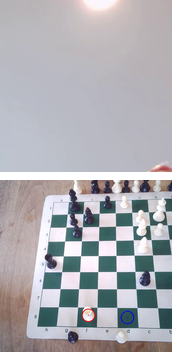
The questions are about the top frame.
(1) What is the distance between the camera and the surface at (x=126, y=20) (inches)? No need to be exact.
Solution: I'd estimate 44 inches.
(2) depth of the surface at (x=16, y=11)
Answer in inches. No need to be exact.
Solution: Looks like 45 inches.
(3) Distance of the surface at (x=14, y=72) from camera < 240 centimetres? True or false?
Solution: true
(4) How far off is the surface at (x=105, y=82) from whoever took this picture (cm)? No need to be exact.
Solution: It's 109 centimetres away.
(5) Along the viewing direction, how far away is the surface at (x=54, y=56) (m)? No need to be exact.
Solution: Maybe 1.11 metres.
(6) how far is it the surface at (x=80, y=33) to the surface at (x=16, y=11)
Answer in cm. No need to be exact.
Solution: I'd say 17 centimetres.
